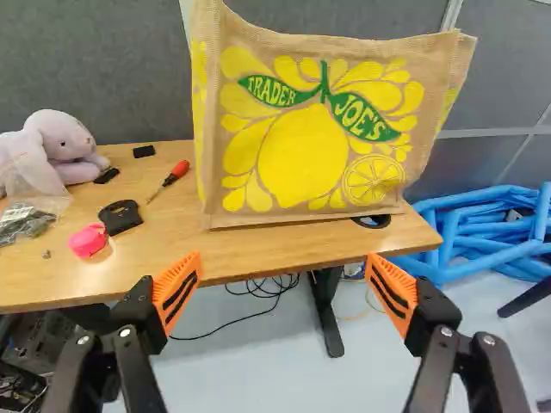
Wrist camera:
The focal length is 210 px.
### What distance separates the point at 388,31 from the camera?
Roughly 73.4 cm.

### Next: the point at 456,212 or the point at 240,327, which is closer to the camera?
The point at 240,327.

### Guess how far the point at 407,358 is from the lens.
Roughly 81.9 cm.

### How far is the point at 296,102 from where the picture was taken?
Roughly 37.5 cm.

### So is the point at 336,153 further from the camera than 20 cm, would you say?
Yes.

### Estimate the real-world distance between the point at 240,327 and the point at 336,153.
Roughly 87.5 cm.

